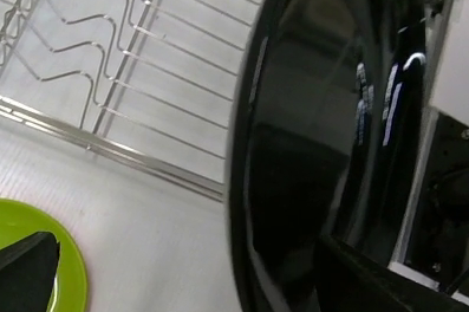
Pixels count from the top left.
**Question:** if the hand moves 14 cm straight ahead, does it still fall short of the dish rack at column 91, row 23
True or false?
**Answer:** True.

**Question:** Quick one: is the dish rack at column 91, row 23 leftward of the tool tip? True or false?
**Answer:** True.

